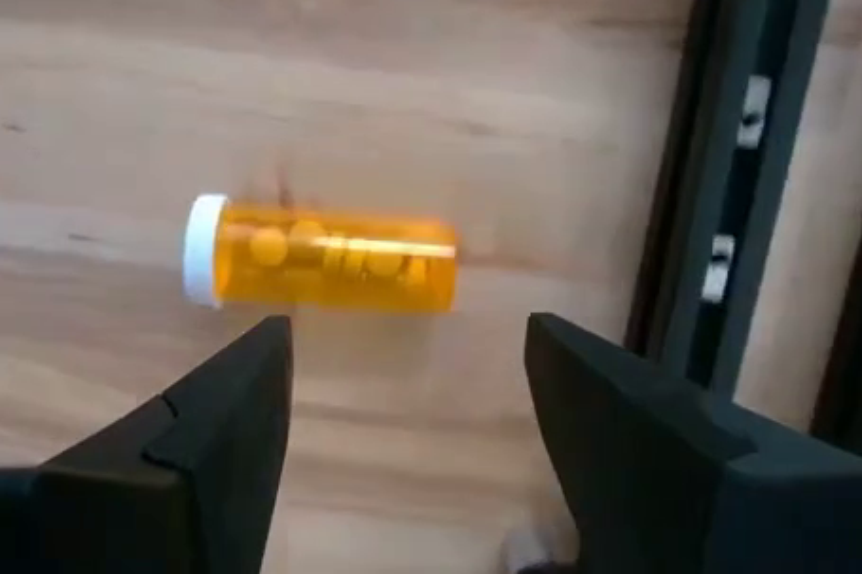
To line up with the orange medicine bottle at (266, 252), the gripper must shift left.
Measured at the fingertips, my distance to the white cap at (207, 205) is 6.3 cm.
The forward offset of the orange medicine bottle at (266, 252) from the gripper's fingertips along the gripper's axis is 4.5 cm.
